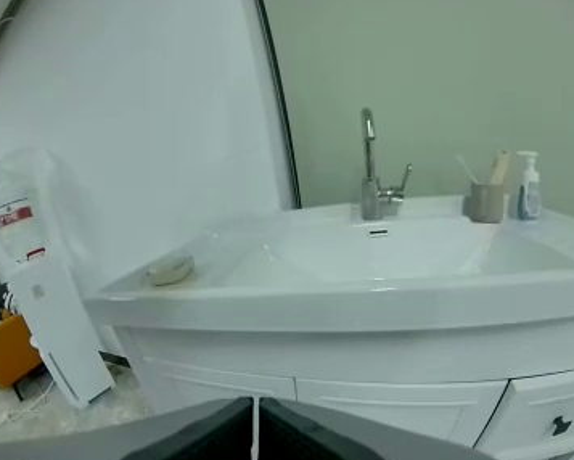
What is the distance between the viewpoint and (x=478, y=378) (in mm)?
226

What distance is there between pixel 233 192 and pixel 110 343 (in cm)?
129.8

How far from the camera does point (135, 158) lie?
835 mm

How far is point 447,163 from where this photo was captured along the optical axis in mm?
740

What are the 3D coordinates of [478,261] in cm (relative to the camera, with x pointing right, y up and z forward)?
(46.4, -5.5, 51.4)

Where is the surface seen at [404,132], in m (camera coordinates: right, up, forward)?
(0.377, 0.322, 0.758)

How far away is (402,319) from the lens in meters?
0.217

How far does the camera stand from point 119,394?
37.31 inches

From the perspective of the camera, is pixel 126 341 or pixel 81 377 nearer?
pixel 126 341

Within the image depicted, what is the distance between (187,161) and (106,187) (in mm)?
450

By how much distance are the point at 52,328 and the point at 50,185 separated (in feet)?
2.581

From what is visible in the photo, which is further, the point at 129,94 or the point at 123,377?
the point at 123,377

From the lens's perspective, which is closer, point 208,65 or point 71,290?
point 208,65

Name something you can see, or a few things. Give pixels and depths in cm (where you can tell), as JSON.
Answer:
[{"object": "faucet", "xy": [372, 176], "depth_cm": 61.0}, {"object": "sink", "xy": [389, 258], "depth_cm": 56.7}, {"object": "cup", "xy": [487, 203]}]

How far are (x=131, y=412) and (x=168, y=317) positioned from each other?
3.738ft

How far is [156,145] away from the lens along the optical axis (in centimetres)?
80.3

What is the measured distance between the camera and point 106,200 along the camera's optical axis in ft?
2.999

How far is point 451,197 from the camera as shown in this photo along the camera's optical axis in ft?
2.103
